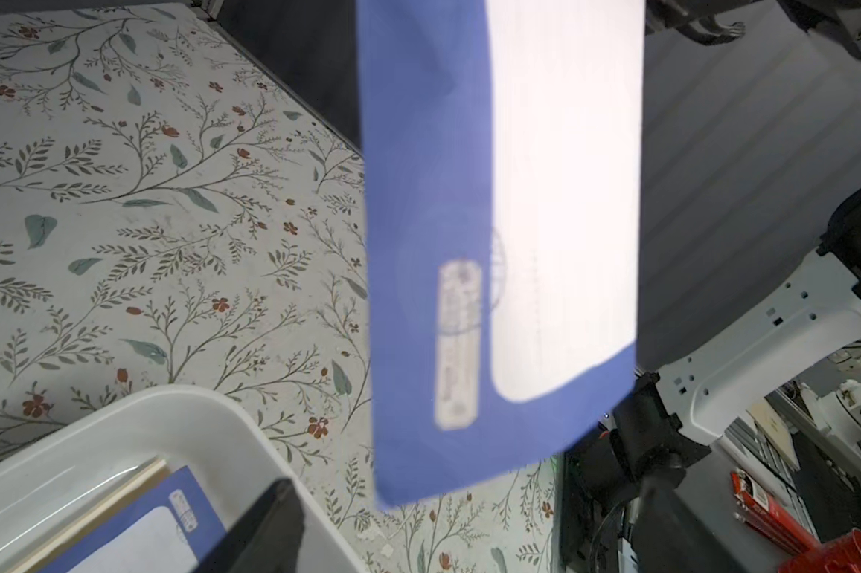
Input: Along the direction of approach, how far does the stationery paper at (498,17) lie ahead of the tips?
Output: 26 mm.
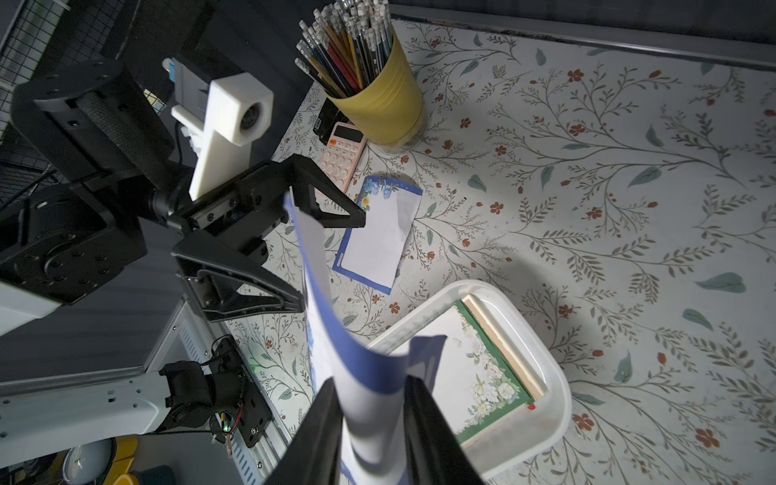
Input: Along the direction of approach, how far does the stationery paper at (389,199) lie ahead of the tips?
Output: 361 mm.
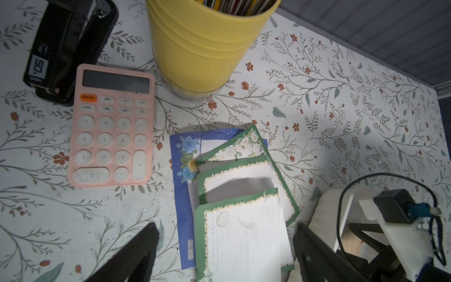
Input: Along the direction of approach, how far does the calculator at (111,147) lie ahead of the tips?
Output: 106 mm.
